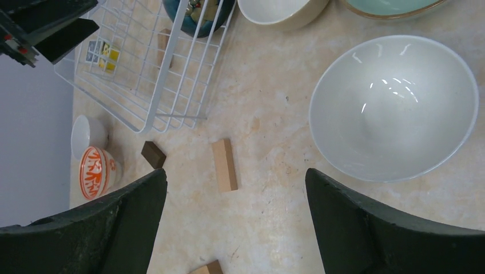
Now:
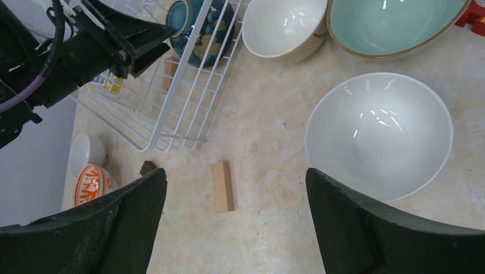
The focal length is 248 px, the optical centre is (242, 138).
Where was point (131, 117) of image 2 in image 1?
[128, 97]
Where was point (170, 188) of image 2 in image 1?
[172, 168]
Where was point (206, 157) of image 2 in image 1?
[206, 136]
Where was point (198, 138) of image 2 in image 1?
[197, 116]
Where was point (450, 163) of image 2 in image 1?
[470, 135]
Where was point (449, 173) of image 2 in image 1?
[469, 146]
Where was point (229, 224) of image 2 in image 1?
[233, 203]
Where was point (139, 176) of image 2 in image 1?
[141, 156]
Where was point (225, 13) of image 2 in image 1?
out of view
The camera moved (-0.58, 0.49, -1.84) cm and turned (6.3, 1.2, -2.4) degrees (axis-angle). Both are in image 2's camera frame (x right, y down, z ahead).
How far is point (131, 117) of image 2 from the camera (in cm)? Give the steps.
Same point in image 1: (128, 97)
Lens distortion: small
With the camera's turn undone = (128, 97) rotated by (-6.3, -1.2, 2.4) degrees = (124, 120)
Disparity in x = 124 - 131 = -7 px, too small to triangulate
Depth by eye ≈ 58.2 cm
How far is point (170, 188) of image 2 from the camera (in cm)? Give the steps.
Same point in image 1: (172, 168)
Lens distortion: small
With the camera's turn undone = (172, 168) rotated by (-6.3, -1.2, 2.4) degrees = (163, 193)
Disparity in x = 163 - 170 = -7 px, too small to triangulate
Depth by eye ≈ 45.6 cm
